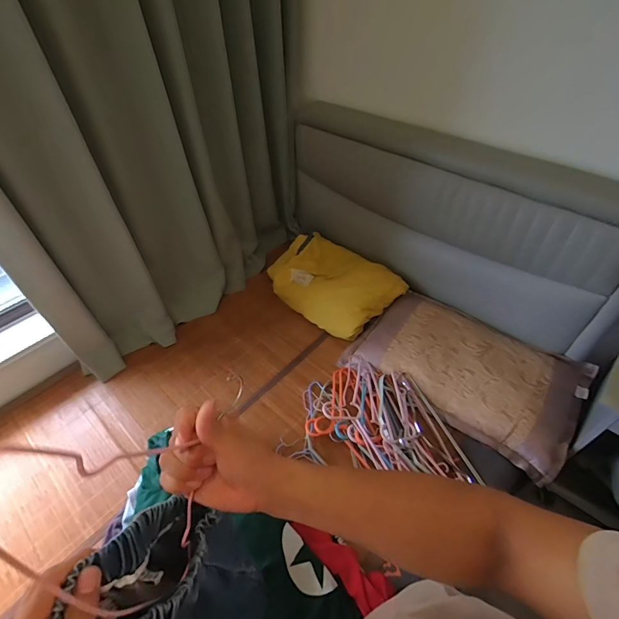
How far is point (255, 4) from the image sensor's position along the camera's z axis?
1124mm

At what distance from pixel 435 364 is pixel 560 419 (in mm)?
401

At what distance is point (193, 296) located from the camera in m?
1.395

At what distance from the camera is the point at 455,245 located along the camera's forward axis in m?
1.322

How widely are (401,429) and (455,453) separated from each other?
0.551 ft

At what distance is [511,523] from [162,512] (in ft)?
1.213

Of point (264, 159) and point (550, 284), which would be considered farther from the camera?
point (264, 159)

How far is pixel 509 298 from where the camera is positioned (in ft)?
4.386

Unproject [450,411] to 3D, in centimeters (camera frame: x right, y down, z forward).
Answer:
(44.9, 32.5, 115.2)

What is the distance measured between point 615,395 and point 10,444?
1972mm

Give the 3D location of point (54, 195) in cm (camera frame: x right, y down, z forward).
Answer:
(-65.5, -29.3, 92.9)

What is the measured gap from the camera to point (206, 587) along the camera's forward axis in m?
0.433

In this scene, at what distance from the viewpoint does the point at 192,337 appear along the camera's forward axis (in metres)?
1.400

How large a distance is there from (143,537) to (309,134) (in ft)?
4.763

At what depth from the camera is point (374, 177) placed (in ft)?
4.635

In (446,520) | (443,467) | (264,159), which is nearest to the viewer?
(446,520)

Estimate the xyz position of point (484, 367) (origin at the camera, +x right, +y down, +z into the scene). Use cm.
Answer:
(58.0, 19.2, 119.8)

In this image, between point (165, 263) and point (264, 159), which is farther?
point (264, 159)

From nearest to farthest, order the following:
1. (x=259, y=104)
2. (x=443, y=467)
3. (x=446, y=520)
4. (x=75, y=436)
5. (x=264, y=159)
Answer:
(x=446, y=520), (x=443, y=467), (x=75, y=436), (x=259, y=104), (x=264, y=159)

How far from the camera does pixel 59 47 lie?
828mm

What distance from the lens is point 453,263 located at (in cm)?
139.5

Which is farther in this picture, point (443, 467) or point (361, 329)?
point (361, 329)

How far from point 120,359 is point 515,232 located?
1.413m
